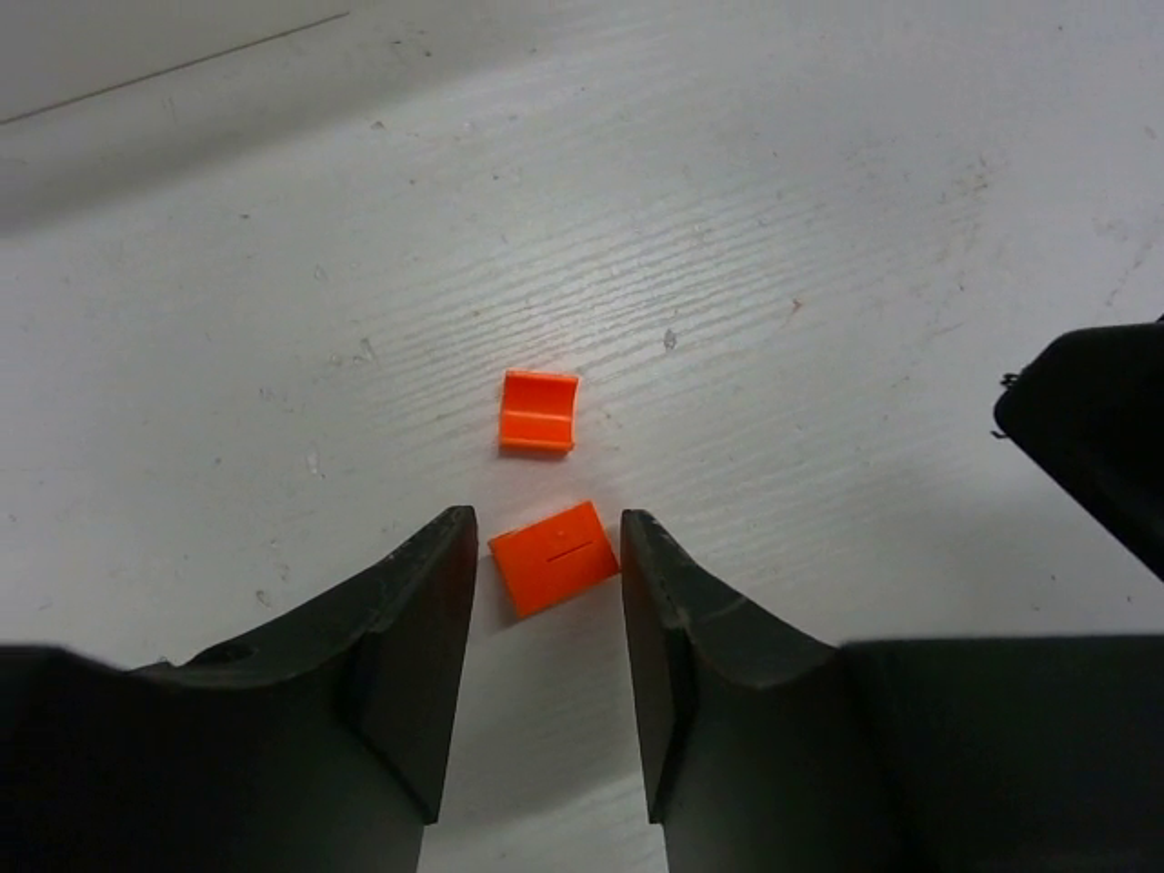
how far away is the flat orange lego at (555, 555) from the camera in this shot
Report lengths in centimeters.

15.2 centimeters

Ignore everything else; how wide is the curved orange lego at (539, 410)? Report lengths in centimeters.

1.6 centimeters

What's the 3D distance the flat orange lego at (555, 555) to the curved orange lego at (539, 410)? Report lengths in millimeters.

32 millimeters

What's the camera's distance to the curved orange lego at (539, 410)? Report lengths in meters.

0.155 meters

